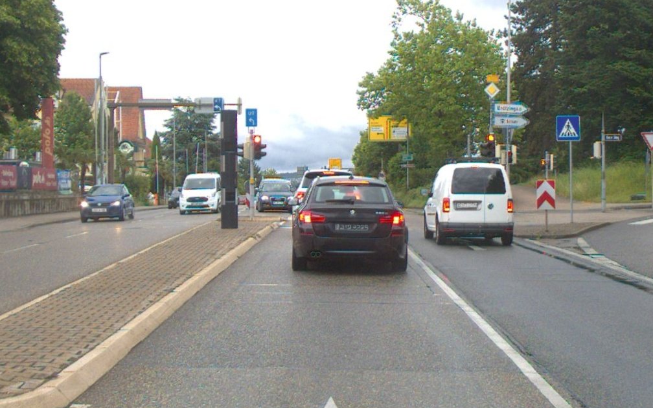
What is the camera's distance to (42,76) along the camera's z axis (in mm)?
53669

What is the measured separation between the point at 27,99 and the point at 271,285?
44679 millimetres

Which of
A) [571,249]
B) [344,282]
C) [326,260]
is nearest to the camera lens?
[344,282]

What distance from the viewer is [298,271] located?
16.6 meters

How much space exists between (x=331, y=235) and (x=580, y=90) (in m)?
59.9

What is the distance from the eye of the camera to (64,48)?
5373cm

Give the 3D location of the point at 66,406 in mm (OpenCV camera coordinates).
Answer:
(-1666, 1235, 6828)

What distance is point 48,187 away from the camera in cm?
4984

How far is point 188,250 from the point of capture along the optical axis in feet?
62.5

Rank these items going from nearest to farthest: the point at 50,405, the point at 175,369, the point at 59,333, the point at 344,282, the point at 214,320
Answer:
1. the point at 50,405
2. the point at 175,369
3. the point at 59,333
4. the point at 214,320
5. the point at 344,282

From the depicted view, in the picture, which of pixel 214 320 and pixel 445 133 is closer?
pixel 214 320

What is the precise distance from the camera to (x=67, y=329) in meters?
9.32

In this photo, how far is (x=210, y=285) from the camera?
46.4 feet

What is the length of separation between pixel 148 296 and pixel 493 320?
381 cm

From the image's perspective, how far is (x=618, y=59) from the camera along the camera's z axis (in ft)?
243

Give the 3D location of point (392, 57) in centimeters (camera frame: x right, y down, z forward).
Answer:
(456, -964, 7176)

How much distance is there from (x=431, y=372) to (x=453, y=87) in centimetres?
6082

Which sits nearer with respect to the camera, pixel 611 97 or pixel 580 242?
pixel 580 242

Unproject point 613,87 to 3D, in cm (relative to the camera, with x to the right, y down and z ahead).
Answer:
(2054, -791, 7369)

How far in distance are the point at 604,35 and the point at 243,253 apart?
204 feet

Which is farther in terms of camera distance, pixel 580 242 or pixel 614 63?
pixel 614 63

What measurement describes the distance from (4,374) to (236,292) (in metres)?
6.55

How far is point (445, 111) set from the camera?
67822mm
